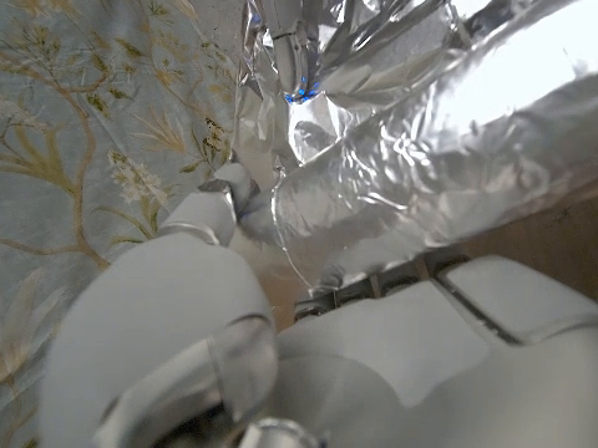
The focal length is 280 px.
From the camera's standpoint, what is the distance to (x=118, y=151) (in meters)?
0.476

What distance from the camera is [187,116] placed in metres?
0.627

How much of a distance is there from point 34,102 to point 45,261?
211 mm

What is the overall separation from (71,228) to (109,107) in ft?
0.711

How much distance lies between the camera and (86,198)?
0.413 metres

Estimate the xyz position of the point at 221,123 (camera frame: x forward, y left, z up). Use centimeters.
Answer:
(70.5, 18.9, 22.7)

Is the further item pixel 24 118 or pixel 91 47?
pixel 91 47

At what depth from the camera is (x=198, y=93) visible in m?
0.689

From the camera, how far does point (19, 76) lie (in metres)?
0.412

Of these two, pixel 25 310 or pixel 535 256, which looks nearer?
pixel 535 256

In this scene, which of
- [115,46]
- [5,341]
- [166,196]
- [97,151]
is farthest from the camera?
[115,46]

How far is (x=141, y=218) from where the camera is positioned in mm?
459

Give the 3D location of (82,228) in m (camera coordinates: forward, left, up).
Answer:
(0.395, 0.289, -0.006)

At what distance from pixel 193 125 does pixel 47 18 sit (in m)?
0.249

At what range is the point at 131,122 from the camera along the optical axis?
0.516m

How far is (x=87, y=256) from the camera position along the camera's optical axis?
38.8cm

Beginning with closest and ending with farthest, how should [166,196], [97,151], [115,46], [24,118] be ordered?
[24,118]
[97,151]
[166,196]
[115,46]

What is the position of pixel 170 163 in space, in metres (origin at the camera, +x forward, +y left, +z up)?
(0.539, 0.239, 0.103)

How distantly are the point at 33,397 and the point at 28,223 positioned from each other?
0.592 ft

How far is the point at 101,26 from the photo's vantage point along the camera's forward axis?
0.555 m

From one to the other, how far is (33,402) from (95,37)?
0.537 m

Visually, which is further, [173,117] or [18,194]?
[173,117]

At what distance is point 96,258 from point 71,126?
0.621 ft
